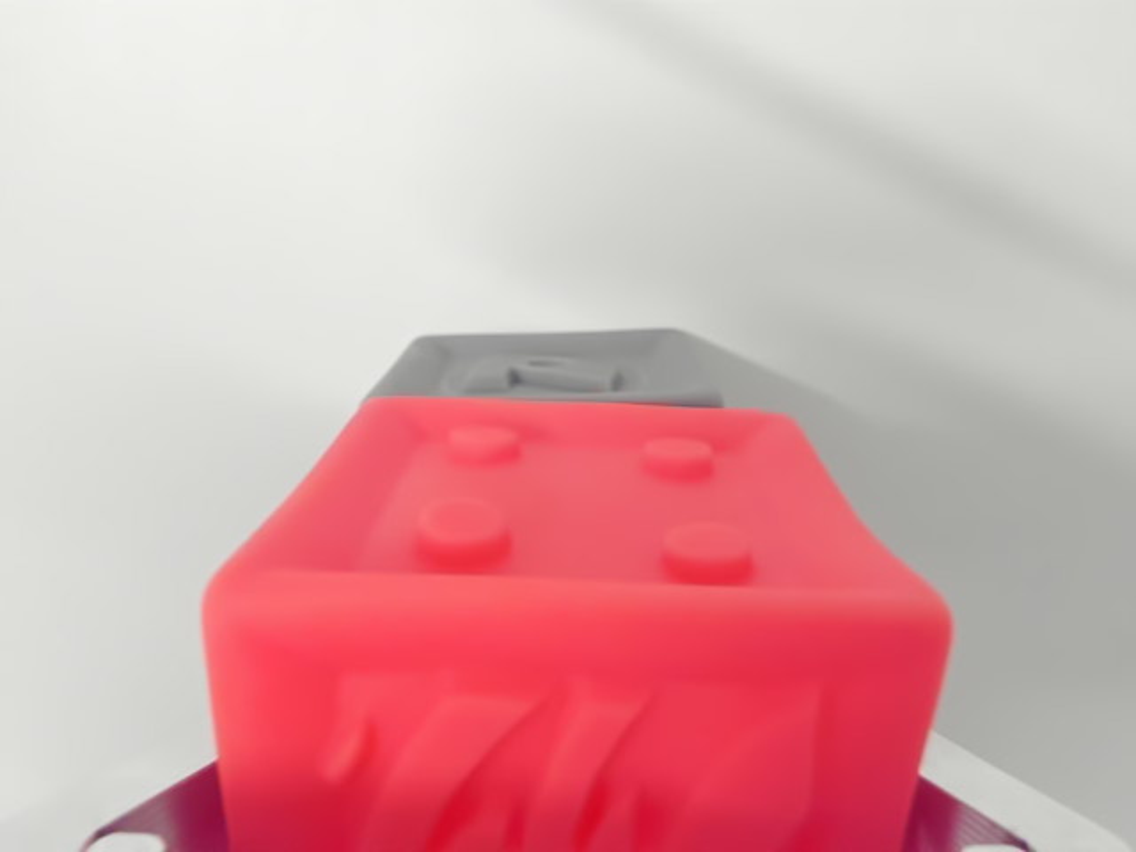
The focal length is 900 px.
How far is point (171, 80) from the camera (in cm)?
16.5
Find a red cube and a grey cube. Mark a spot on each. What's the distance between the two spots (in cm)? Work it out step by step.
Red cube: pixel (575, 622), depth ≈ 6.7 cm
Grey cube: pixel (575, 370), depth ≈ 14.9 cm
Difference in the image plane ≈ 2.4 cm
Depth difference = 14.9 − 6.7 = 8.2 cm
Distance = √(difference in the image plane² + depth difference²) = √(2.4² + 8.2²) = 8.5 cm
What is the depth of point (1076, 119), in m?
0.17
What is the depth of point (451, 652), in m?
0.07
